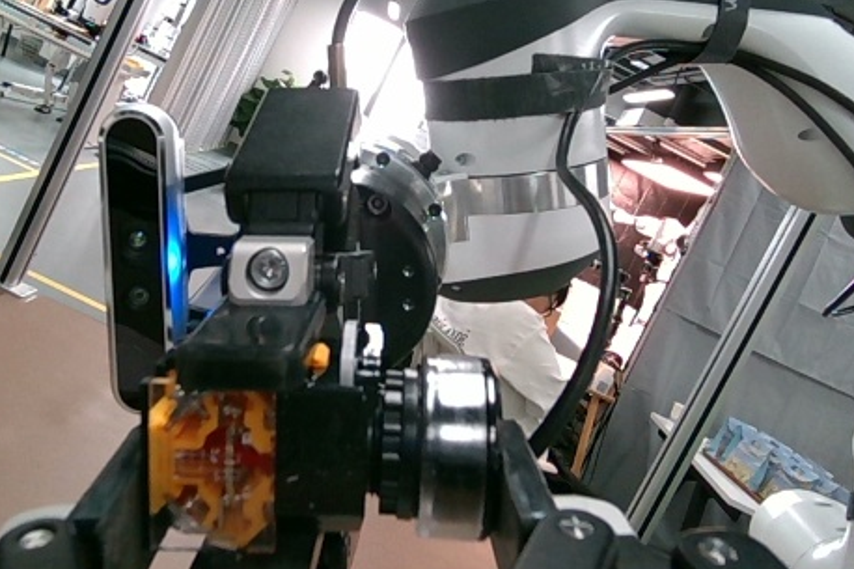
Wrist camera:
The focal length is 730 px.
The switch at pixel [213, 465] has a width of 0.023 metres.
